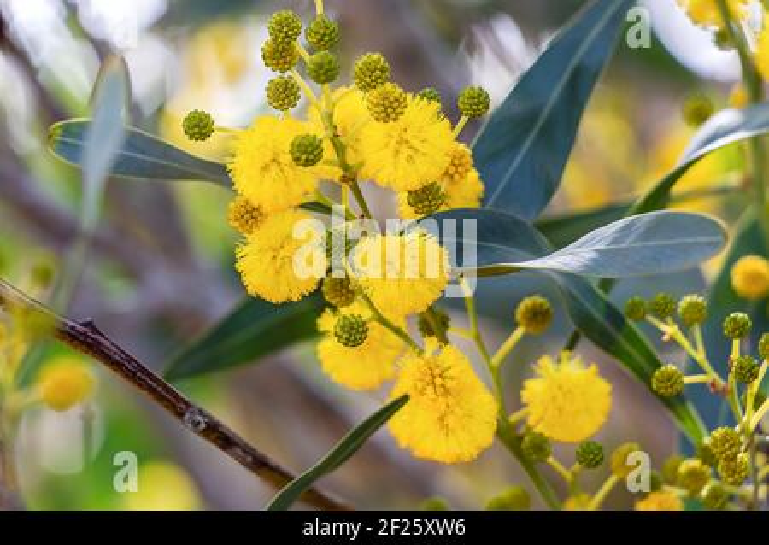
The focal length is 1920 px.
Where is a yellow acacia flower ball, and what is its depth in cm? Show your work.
Pixel: (443, 407)
Edges: (428, 342), (462, 460)
Span in the image = √((462 − 428)² + (460 − 342)²) = 123 px
Real span ≈ 1.4 cm
Distance from the camera = focal length × real span ÷ span in the image = 1920 × 1.4 ÷ 123 = 21.9 cm
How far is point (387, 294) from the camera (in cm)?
21.0
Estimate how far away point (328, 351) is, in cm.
22.9
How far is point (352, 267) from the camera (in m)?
0.21
